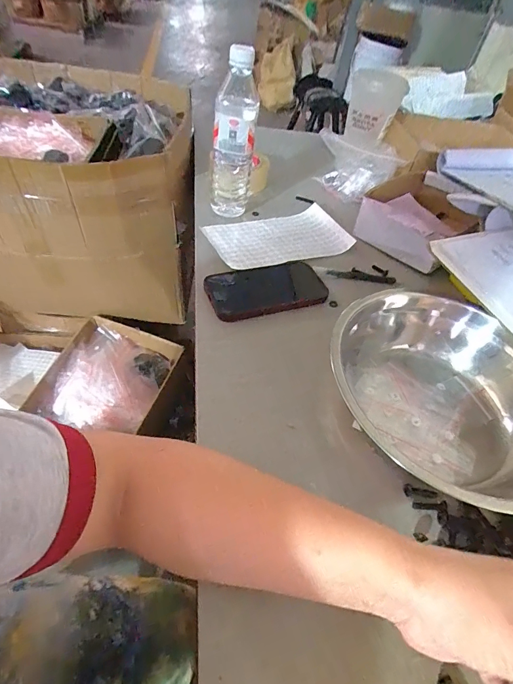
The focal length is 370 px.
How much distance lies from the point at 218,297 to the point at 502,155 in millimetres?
522

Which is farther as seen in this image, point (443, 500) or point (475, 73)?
point (475, 73)

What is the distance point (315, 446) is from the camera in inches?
14.80

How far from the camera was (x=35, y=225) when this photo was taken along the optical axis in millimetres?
647

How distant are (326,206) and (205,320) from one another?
41.4cm

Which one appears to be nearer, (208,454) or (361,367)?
(208,454)

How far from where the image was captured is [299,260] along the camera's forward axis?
570 millimetres

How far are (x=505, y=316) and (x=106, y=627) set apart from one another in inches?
21.65

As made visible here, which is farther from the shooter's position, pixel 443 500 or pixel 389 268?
pixel 389 268

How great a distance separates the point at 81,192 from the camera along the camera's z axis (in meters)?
0.609

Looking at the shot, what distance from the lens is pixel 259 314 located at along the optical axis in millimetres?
485

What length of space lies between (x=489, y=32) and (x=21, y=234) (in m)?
1.622

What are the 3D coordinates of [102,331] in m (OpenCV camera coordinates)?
(-0.364, -0.024, 0.874)

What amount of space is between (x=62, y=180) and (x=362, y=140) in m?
0.598

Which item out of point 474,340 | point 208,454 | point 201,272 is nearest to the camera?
point 208,454

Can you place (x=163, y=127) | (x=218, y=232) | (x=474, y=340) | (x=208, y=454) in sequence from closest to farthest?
1. (x=208, y=454)
2. (x=474, y=340)
3. (x=218, y=232)
4. (x=163, y=127)

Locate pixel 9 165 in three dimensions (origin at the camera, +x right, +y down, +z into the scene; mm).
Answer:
(-374, -267, 561)

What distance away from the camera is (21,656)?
37.4 cm

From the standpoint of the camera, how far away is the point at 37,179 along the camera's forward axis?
1.888 feet

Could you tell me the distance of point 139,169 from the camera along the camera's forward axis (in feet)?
1.995

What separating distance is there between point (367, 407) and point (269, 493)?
18.2 cm

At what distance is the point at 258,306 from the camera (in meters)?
0.487

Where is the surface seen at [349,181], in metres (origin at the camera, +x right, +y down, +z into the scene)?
(0.178, -0.305, 0.705)
